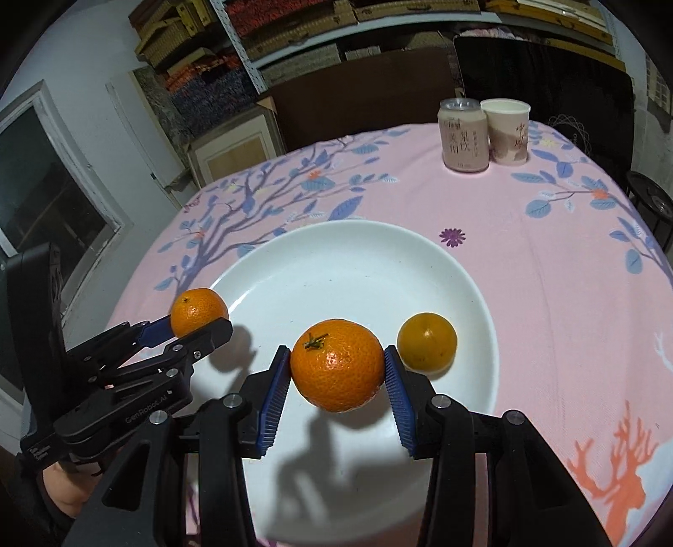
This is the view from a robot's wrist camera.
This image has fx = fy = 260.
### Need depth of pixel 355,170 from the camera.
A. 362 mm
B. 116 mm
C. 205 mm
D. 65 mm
A. 362 mm

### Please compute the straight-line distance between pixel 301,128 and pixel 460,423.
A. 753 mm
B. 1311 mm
B. 1311 mm

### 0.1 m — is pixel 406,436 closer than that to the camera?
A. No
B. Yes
B. Yes

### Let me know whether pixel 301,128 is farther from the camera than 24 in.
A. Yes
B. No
A. Yes

